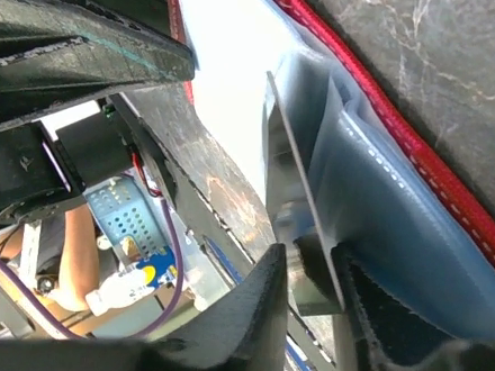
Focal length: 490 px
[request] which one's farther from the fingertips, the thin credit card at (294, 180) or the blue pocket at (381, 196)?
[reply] the blue pocket
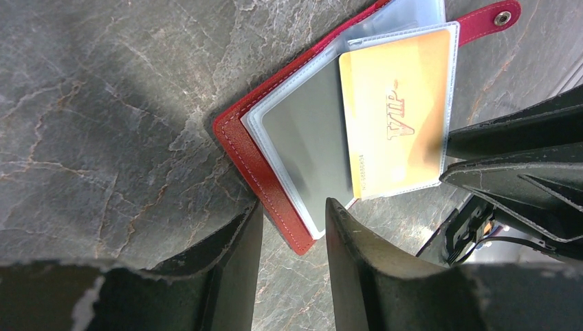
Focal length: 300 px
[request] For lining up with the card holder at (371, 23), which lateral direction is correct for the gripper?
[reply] right
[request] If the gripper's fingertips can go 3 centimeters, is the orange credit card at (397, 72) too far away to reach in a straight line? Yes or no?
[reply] yes
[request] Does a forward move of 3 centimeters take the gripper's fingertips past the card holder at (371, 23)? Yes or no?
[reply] no
